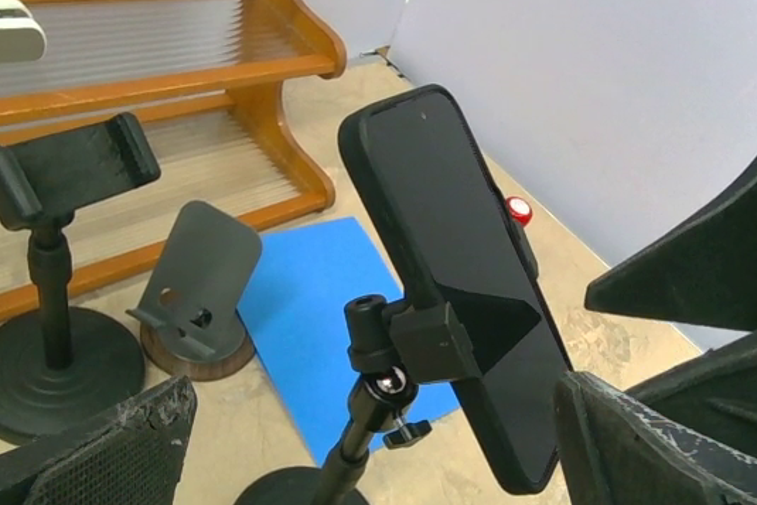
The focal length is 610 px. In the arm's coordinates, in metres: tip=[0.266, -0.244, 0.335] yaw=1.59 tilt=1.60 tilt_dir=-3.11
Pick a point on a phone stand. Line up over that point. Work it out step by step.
Phone stand: at (55, 369)
Spot straight below the gripper: below the image
Offset right in the image ≈ -0.156 m
Offset up in the image ≈ 0.166 m
Image right, in the arm's axes = (cos(yaw), sin(yaw)) = (cos(1.59), sin(1.59)) = (-0.019, 1.000)
Image up, in the arm's axes = (-sin(yaw), cos(yaw)) = (-1.000, -0.019)
Move = offset right · image right + offset up · image up = -0.156 · (-0.019, 1.000) + 0.166 · (-1.000, -0.019) = (-0.163, -0.159) m
Goal = tip + move = (0.266, -0.244) + (-0.163, -0.159) = (0.103, -0.403) m
Distance to move = √((-0.163)² + (-0.159)²) = 0.228 m
Lined up already (within 0.02 m)? 0.228 ≥ 0.02, so no
